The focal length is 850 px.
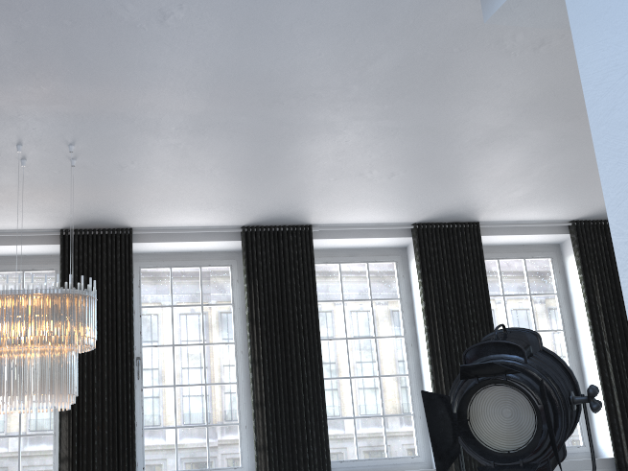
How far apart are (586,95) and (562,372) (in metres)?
1.15

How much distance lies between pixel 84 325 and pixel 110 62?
1.62 meters

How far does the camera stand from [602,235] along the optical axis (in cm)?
801

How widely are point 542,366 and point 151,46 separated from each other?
2.75 meters

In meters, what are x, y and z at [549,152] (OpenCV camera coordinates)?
(1.67, -0.60, 6.16)

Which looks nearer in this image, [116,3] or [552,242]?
[116,3]

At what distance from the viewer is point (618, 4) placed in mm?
2825

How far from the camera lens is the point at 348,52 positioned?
4.42m

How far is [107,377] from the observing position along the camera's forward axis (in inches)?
266

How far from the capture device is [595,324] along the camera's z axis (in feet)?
25.4

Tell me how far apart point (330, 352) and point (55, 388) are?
3.20 meters

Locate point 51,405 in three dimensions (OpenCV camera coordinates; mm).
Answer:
(-1518, 981, 4850)

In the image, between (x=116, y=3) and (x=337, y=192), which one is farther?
(x=337, y=192)

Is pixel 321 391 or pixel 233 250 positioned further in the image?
pixel 233 250

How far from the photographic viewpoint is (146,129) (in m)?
5.15

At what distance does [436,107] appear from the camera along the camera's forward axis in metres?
5.22

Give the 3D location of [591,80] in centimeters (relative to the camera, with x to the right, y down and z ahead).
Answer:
(94, -53, 296)

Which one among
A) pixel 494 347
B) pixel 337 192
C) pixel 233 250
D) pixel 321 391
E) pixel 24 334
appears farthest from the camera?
pixel 233 250

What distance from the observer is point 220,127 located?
521 cm

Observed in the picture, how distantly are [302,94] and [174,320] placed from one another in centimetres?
319

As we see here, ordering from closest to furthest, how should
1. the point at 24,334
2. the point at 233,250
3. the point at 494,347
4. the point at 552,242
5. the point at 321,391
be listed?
the point at 494,347
the point at 24,334
the point at 321,391
the point at 233,250
the point at 552,242

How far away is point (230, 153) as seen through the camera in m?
5.66

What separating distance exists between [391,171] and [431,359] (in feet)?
6.35
